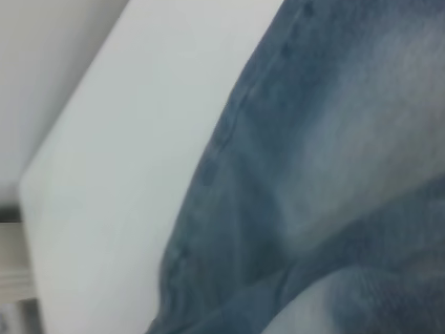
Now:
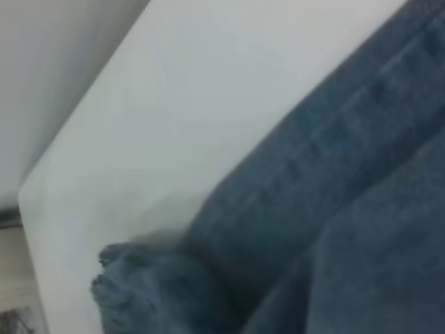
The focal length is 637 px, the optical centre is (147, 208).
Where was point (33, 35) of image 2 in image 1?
out of view
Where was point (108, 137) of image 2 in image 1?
[119, 79]
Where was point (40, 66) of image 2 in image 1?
[65, 20]
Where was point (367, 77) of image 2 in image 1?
out of view
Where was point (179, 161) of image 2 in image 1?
[185, 67]
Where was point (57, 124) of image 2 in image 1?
[67, 95]
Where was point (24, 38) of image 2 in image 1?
out of view
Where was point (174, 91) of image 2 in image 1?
[183, 9]
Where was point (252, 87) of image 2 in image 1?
out of view
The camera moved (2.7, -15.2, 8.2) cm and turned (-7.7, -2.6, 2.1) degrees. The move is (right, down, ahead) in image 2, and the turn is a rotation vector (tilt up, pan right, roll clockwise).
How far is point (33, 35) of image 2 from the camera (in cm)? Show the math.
Same point in image 1: out of view, so can't triangulate
Depth by eye ≈ 47.4 cm
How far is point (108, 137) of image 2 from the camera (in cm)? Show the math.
Same point in image 1: (119, 79)
Lens distortion: small
With the camera's turn undone = (119, 79) rotated by (7.7, 2.6, -2.1) degrees = (141, -12)
Parallax in y = -12 − 137 = -149 px
Pixels from centre = -12 − 208 = -220 px
Depth = (focal length × move down − pixels from centre × move ahead) / parallax = (637 × (-15.2) − (-220) × 8.2) / (-149) = (-9682.4 − (-1804)) / (-149) = -7878.4 / (-149) = 52.9 cm
